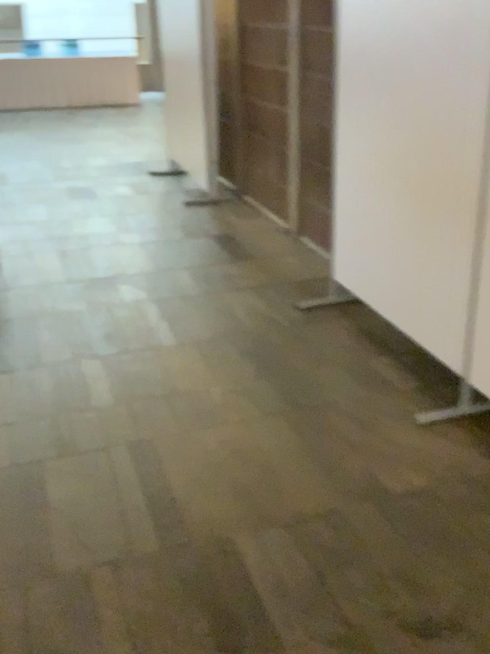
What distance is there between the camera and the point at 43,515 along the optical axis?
2.36 meters

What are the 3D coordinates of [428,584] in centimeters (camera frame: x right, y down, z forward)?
(50, 70, 203)

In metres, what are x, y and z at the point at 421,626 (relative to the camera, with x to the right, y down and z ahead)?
(0.45, 0.76, 1.90)

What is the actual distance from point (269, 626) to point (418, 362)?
1.57 m

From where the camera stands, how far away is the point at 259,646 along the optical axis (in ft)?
6.10

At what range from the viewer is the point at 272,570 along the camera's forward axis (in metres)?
2.10

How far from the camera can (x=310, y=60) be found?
436cm

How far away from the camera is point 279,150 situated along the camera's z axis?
495 centimetres

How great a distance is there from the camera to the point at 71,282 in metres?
4.28

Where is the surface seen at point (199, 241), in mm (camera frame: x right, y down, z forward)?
(-298, -570, 4947)

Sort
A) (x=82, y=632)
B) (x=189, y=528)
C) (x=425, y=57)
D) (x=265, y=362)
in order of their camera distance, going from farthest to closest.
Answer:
(x=265, y=362) → (x=425, y=57) → (x=189, y=528) → (x=82, y=632)

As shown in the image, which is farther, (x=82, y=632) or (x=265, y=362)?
(x=265, y=362)

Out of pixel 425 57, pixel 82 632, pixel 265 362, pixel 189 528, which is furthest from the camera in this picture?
pixel 265 362

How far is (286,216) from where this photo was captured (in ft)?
16.2

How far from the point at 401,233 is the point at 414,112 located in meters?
0.51

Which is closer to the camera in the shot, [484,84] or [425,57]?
[484,84]

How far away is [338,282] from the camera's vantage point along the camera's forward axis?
389cm

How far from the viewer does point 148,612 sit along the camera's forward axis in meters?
1.98

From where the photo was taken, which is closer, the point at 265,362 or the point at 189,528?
the point at 189,528

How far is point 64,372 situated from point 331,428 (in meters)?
1.21

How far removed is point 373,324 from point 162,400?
114 cm

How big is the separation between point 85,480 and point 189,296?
169 centimetres

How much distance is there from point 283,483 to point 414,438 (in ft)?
1.80
